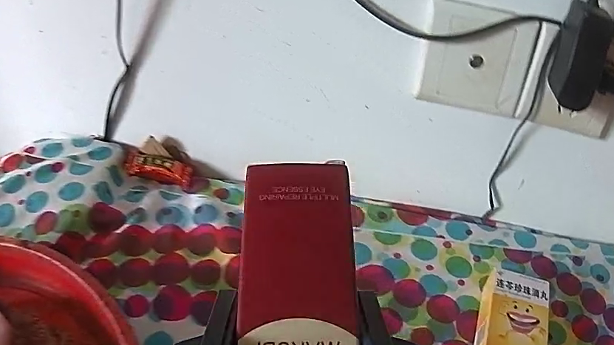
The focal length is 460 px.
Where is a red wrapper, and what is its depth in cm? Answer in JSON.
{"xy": [157, 164], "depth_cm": 43.1}
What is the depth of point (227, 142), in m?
0.428
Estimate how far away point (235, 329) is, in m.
0.102
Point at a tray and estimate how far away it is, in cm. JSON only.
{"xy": [61, 286], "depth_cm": 31.5}
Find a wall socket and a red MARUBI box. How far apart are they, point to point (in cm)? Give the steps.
Wall socket: pixel (512, 64), depth ≈ 31.1 cm
Red MARUBI box: pixel (298, 271), depth ≈ 10.7 cm
Difference in the image plane ≈ 20.1 cm
Depth difference = 31.1 - 10.7 = 20.4 cm
Total distance = sqrt(difference in the image plane^2 + depth difference^2) = sqrt(20.1^2 + 20.4^2) = 28.6 cm
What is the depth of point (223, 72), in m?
0.381
